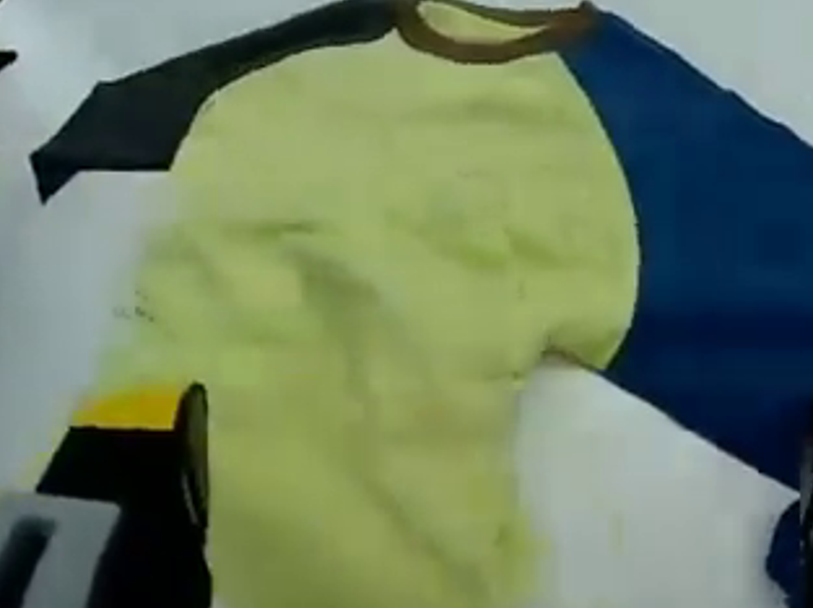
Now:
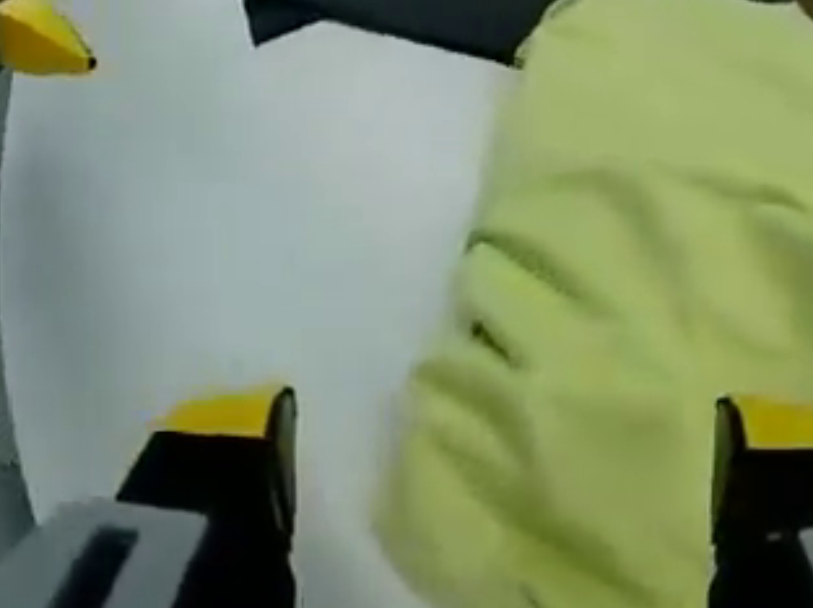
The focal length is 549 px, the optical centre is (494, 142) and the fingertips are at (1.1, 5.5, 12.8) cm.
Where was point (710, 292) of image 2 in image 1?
[247, 318]
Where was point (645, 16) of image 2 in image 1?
[259, 96]
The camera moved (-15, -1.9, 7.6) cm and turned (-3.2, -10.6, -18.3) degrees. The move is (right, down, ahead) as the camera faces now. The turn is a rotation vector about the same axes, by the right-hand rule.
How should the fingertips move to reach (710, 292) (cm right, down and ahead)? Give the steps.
Same point in image 1: (247, 318)
Lens distortion: too large to triangulate
Depth by eye ≈ 17.4 cm
Right of the camera ≈ 7.5 cm
Down from the camera ≈ 5.2 cm
Offset = (right, down, depth) − fingertips = (7.5, 5.2, 17.4) − (1.1, 5.5, 12.8) = (6.4, -0.3, 4.6) cm
Between the fingers? no
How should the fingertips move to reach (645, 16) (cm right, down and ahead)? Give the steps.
Same point in image 1: (259, 96)
Lens distortion: too large to triangulate
Depth by eye ≈ 27.6 cm
Right of the camera ≈ 8.0 cm
Down from the camera ≈ -6.6 cm
Offset = (right, down, depth) − fingertips = (8.0, -6.6, 27.6) − (1.1, 5.5, 12.8) = (6.9, -12.1, 14.8) cm
Between the fingers? no
